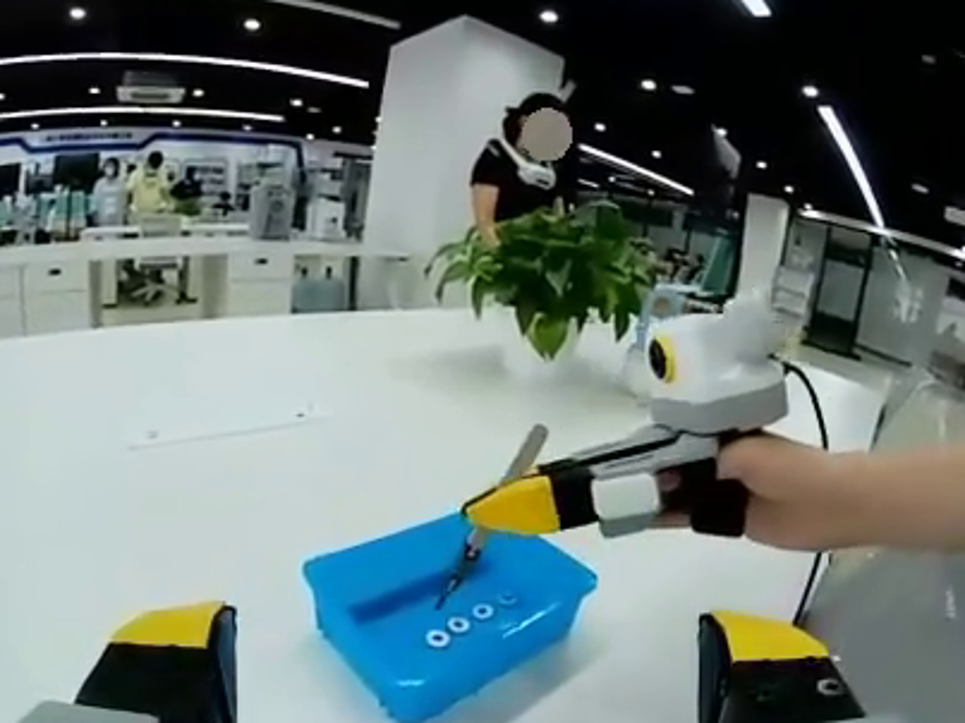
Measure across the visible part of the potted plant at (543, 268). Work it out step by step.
True span ≈ 24.4 cm
Edge pixels: (528, 216), (567, 350)
Span in the image = √((567 − 528)² + (350 − 216)²) = 140 px
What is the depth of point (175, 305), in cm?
416.8
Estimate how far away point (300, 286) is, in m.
3.625
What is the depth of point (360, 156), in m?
5.403
